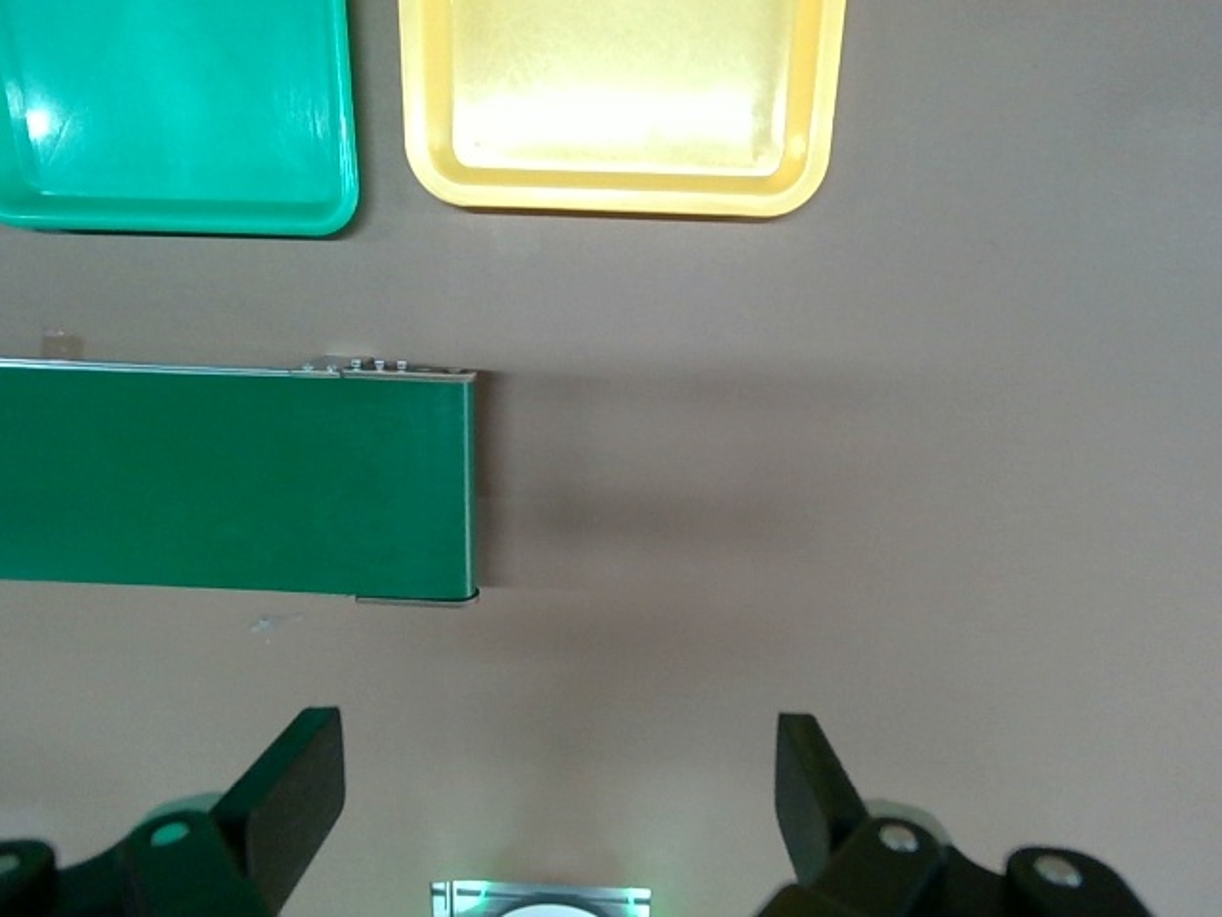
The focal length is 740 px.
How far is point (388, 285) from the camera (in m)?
0.510
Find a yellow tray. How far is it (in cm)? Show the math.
Position in the image: (638, 106)
Opposite edges: (405, 108), (833, 108)
Apparent size = 833 - 405 = 428 px
True size ~ 26.5 cm
Distance = focal length * true size / apparent size = 740 * 26.5 / 428 = 45.8 cm
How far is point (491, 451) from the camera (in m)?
0.543
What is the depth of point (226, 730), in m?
0.618
